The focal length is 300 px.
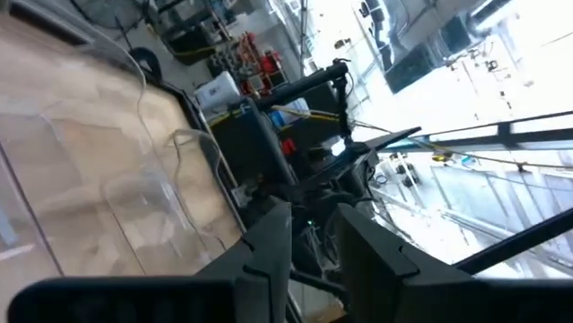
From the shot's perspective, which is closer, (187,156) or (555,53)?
(187,156)

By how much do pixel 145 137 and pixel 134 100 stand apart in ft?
0.215

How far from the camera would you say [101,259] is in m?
0.254

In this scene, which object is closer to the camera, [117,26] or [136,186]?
[136,186]

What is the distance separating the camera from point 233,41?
3588 mm

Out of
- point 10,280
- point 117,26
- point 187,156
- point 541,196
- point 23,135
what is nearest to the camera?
point 10,280

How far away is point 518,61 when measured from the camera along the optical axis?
2768 mm

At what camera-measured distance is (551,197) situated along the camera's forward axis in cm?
295.4

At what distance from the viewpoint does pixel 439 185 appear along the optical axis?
4.149 meters

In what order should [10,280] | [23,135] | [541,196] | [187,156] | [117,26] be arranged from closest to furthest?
[10,280] → [23,135] → [187,156] → [117,26] → [541,196]

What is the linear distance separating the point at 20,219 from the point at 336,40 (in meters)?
4.271

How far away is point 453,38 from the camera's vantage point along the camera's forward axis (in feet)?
10.364

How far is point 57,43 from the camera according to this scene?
1.102ft

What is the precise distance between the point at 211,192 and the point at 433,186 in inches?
167.06

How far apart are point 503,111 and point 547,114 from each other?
38.2cm

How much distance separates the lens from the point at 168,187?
412 mm

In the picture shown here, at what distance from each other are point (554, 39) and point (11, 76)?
3.428m

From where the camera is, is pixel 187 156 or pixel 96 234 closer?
pixel 96 234

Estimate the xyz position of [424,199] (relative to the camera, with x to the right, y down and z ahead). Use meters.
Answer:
(1.943, 0.539, 4.120)

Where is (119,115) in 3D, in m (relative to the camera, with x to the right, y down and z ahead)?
(-0.217, -0.060, 0.383)

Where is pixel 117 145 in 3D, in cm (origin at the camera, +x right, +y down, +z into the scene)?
(-20.1, -2.0, 35.0)

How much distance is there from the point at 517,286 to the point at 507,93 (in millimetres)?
3749

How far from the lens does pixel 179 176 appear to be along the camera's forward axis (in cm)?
46.2
